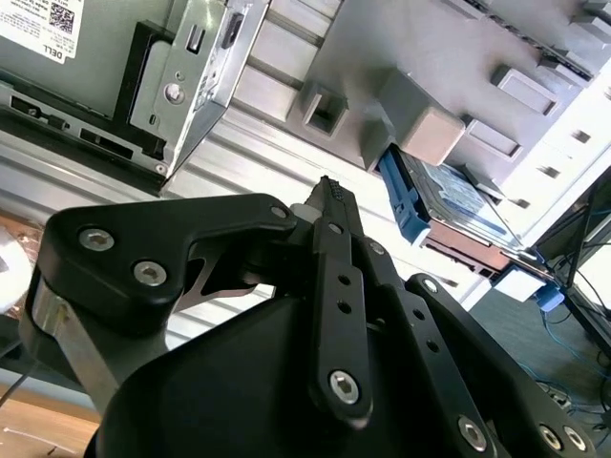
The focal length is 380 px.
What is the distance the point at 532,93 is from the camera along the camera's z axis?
1.041 ft

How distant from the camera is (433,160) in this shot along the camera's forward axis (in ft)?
0.709

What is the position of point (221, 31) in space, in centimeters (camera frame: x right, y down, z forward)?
(-3.7, -8.6, 16.5)

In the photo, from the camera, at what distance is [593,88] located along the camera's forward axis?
328 mm

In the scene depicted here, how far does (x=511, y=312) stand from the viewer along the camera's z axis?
1545 mm

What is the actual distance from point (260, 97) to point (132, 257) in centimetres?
29.4

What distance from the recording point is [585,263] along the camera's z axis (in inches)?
49.65

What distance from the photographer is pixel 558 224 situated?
1202 mm

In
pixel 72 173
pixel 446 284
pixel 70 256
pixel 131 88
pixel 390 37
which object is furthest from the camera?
pixel 446 284

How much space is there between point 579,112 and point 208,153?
346mm

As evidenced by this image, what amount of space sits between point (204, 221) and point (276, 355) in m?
0.039

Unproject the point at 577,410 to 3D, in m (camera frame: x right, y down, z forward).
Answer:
(1.364, 0.921, 1.870)

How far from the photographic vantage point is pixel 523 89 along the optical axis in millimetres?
315

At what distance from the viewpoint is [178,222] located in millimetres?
89

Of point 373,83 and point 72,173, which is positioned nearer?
point 373,83

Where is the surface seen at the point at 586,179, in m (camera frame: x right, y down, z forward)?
(0.282, -0.047, 0.373)

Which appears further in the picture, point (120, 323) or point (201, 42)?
point (201, 42)

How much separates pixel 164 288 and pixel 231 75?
289 millimetres

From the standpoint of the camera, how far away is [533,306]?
5.003 feet

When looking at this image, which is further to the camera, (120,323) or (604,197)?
(604,197)

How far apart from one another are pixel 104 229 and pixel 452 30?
1.048 ft

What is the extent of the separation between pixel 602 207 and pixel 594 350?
0.883 metres

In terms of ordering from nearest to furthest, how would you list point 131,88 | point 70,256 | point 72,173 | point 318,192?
point 70,256, point 318,192, point 131,88, point 72,173
